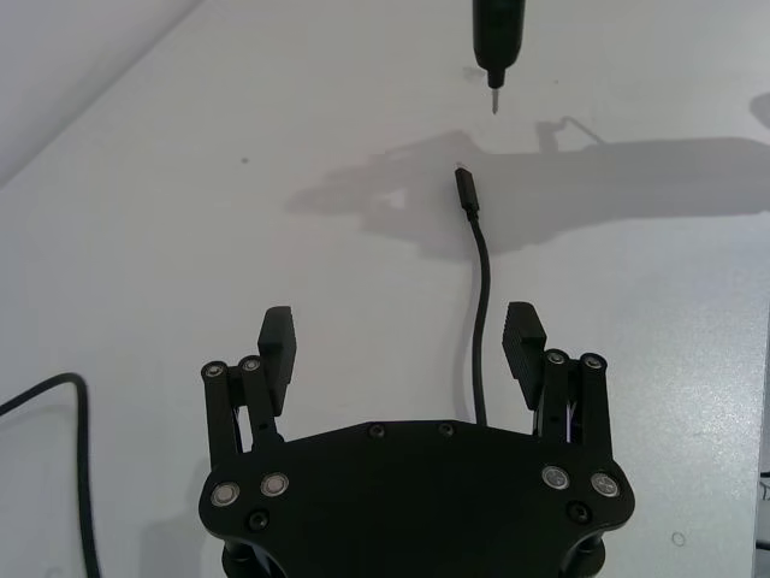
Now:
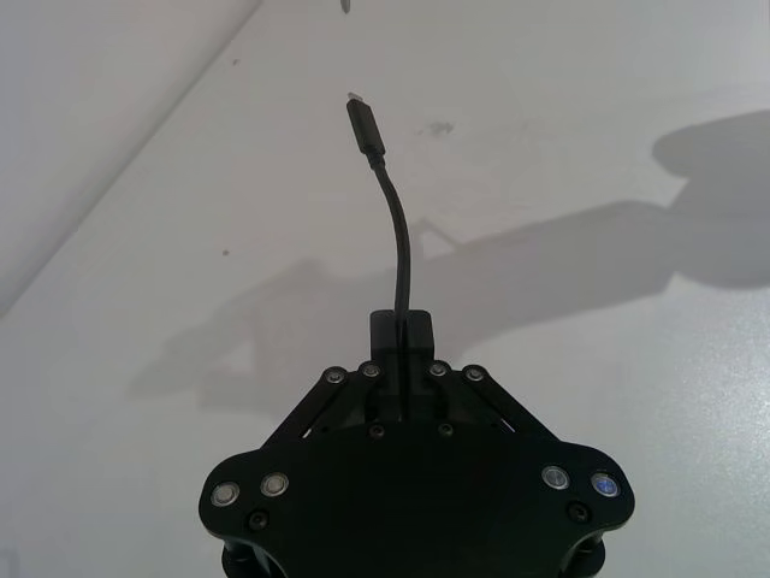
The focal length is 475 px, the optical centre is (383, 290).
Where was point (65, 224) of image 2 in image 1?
[73, 110]
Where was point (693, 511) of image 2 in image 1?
[685, 431]
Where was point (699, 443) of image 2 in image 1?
[696, 377]
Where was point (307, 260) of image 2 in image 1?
[336, 179]
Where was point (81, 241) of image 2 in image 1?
[89, 131]
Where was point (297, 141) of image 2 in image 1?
[330, 65]
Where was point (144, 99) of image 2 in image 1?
out of view
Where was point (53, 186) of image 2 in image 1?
[66, 66]
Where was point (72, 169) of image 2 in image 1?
[87, 53]
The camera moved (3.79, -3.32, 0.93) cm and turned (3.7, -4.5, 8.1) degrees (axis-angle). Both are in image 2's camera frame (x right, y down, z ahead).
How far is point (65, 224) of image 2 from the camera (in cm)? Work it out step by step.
Match in image 1: (73, 110)
Lens distortion: small
Without the rotation = (73, 110) rotated by (-3.7, 4.5, -8.1) degrees = (110, 191)
Disparity in x = 110 − 65 = 45 px
Pixels from centre = 110 − 383 = -273 px
Depth = (focal length × move right − pixels from centre × move ahead) ÷ disparity = (475 × 3.79 − (-273) × 0.93) ÷ 45 = (1800.25 − (-253.89)) ÷ 45 = 2054.14 ÷ 45 = 45.6 cm
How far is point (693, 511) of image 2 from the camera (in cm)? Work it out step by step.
Match in image 1: (685, 431)
Lens distortion: small
Without the rotation = (685, 431) rotated by (-3.7, 4.5, -8.1) degrees = (768, 424)
Disparity in y = 424 − 511 = -87 px
Pixels from centre = 424 − 290 = 134 px
Depth = (focal length × move down − pixels from centre × move ahead) ÷ disparity = (475 × (-3.32) − 134 × 0.93) ÷ (-87) = (-1577 − 124.62) ÷ (-87) = -1701.62 ÷ (-87) = 19.6 cm
